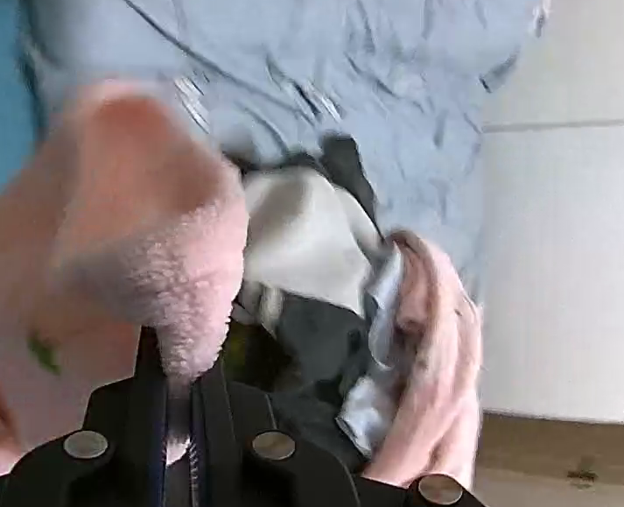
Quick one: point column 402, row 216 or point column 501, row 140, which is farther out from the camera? point column 501, row 140
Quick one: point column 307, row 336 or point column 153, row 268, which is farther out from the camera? point column 307, row 336
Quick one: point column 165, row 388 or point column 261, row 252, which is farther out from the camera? point column 261, row 252
